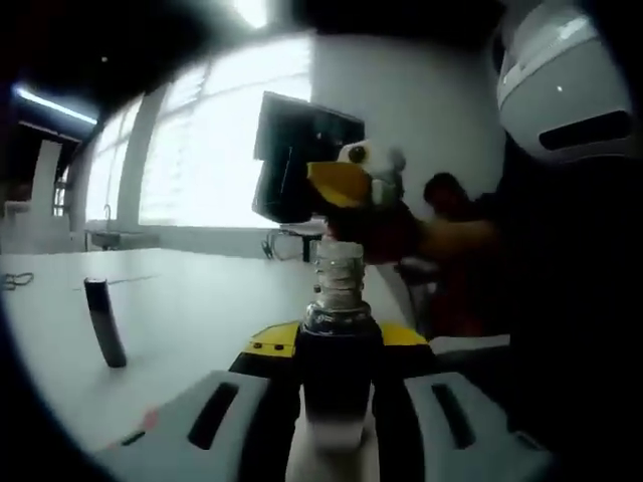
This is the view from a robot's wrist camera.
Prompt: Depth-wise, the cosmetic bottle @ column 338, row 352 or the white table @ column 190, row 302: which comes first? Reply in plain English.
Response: Looking at the cosmetic bottle @ column 338, row 352 and the white table @ column 190, row 302, what sits nearer the lens is the cosmetic bottle.

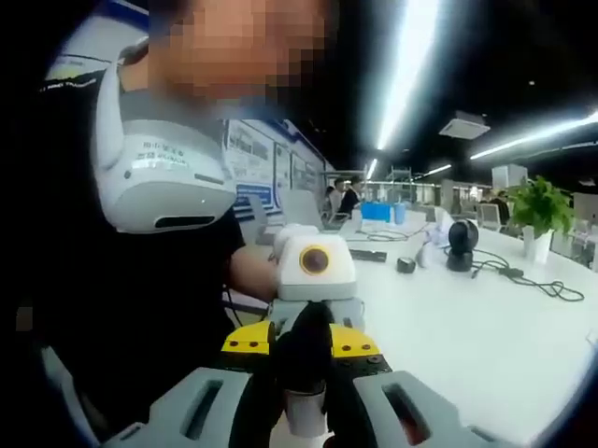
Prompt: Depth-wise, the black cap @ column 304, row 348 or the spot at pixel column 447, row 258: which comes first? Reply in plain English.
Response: Looking at the black cap @ column 304, row 348 and the spot at pixel column 447, row 258, what sits nearer the lens is the black cap @ column 304, row 348.

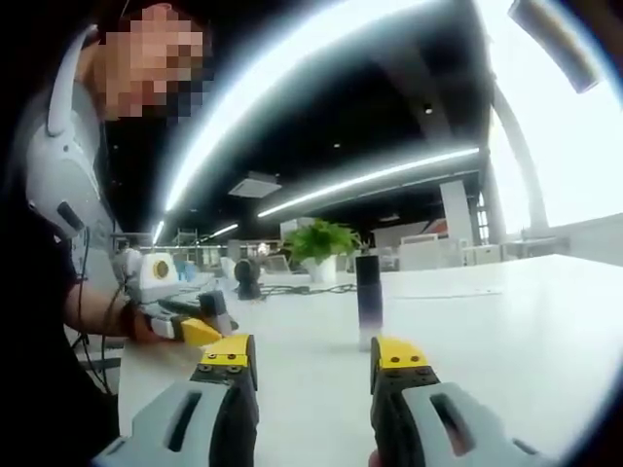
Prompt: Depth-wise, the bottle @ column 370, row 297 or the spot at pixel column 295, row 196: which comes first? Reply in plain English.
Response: Looking at the bottle @ column 370, row 297 and the spot at pixel column 295, row 196, what sits nearer the lens is the bottle @ column 370, row 297.

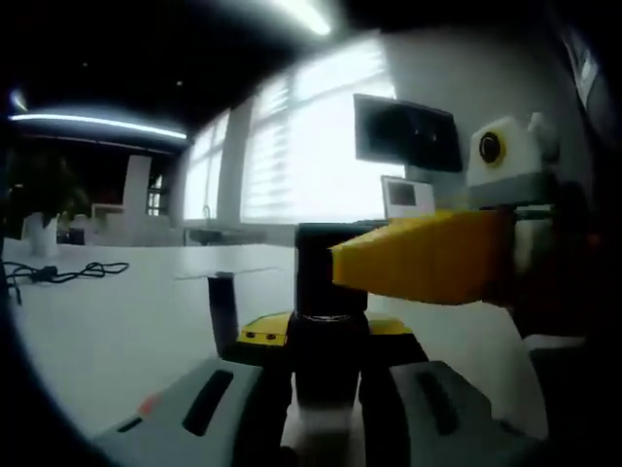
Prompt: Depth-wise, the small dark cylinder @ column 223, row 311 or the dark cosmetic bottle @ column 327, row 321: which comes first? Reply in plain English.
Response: Looking at the small dark cylinder @ column 223, row 311 and the dark cosmetic bottle @ column 327, row 321, what sits nearer the lens is the dark cosmetic bottle.

